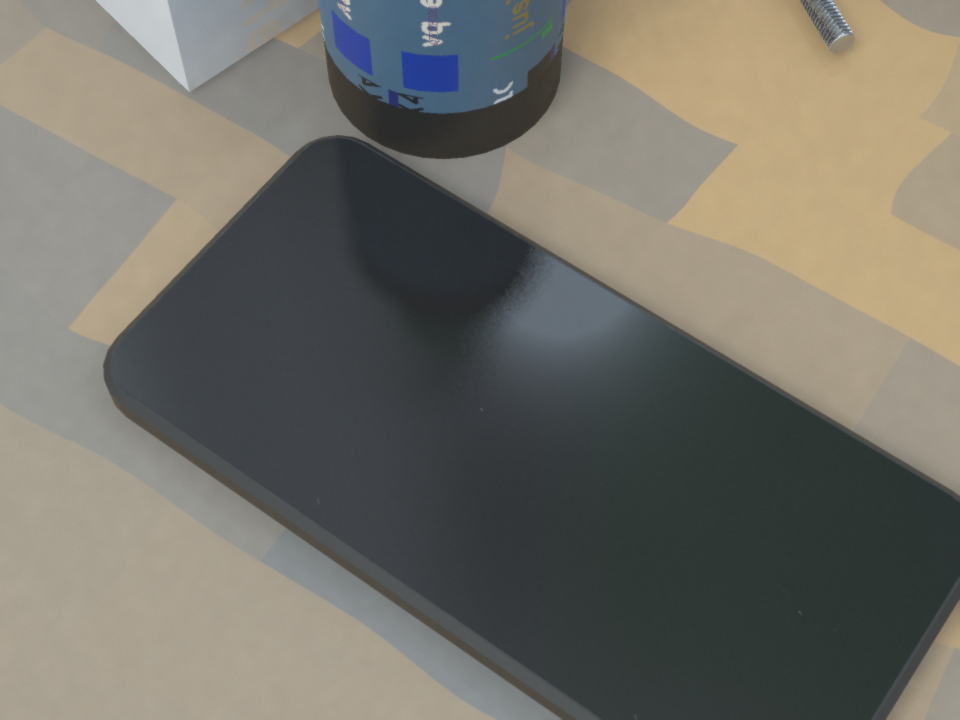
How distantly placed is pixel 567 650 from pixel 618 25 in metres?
0.14

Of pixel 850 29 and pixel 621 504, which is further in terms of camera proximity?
pixel 850 29

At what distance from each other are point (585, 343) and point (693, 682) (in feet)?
0.22

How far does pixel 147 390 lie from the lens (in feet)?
0.98

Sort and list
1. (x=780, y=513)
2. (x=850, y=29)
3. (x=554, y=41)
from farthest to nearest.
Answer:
(x=850, y=29), (x=554, y=41), (x=780, y=513)

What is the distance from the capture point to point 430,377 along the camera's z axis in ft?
0.98

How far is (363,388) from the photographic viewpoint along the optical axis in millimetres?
298

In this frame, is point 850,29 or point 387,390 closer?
point 387,390

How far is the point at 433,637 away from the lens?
0.928 feet

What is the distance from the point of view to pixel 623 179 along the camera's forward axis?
33.1 cm

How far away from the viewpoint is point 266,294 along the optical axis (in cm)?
30.8

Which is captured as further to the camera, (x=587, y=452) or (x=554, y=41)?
(x=554, y=41)

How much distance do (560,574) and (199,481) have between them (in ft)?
0.23

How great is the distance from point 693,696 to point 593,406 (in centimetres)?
5.6

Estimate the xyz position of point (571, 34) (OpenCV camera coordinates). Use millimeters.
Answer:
(20, -70, 350)

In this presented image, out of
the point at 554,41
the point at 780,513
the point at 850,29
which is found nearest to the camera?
the point at 780,513

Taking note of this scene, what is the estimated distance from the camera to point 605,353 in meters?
0.30

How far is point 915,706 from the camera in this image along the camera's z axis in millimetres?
277

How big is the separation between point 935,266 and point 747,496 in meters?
0.07

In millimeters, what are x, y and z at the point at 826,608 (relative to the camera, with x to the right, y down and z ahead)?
(59, 42, 277)

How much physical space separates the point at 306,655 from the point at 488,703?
0.03 meters

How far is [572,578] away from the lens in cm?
27.9

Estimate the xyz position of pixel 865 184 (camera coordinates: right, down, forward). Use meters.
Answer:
(0.078, -0.035, 0.330)
